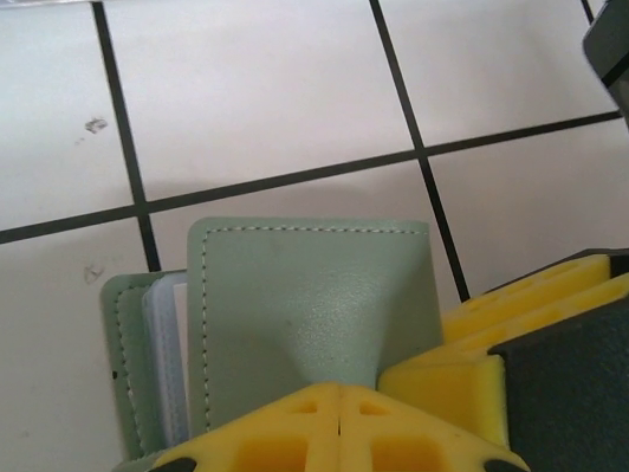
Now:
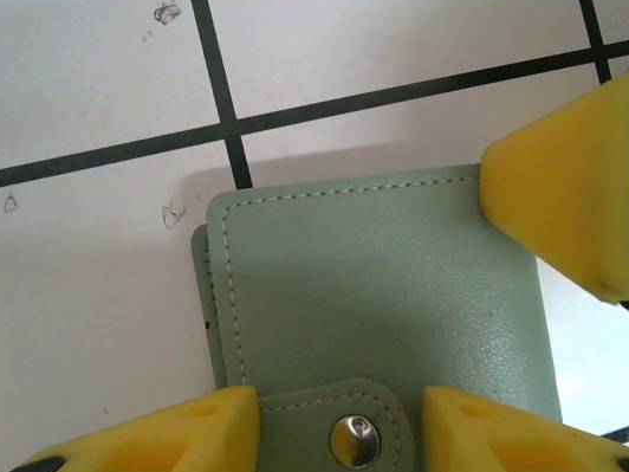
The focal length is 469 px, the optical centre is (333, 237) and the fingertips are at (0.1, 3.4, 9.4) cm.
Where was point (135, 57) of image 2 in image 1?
[69, 157]
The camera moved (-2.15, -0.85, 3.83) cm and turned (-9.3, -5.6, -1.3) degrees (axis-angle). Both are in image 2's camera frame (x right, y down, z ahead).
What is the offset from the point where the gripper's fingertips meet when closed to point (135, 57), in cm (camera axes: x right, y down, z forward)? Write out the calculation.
Same point in image 1: (69, 157)
Lens distortion: small, but there's too little parallax to triangulate reliably
Estimated depth ≈ 10.9 cm
Right of the camera = (x − centre x) × depth / focal length = (135 − 333) × 10.9 / 469 = -4.6 cm
Down from the camera = (y − centre y) × depth / focal length = (57 − 237) × 10.9 / 469 = -4.2 cm
Offset = (right, down, depth) − fingertips = (-4.6, -4.2, 10.9) − (0.1, 3.4, 9.4) = (-4.7, -7.6, 1.5) cm
Between the fingers? no
